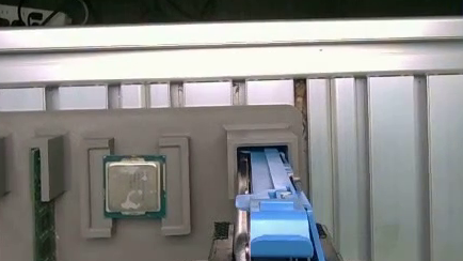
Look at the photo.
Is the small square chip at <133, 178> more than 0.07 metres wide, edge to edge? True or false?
false
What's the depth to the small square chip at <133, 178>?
248 millimetres
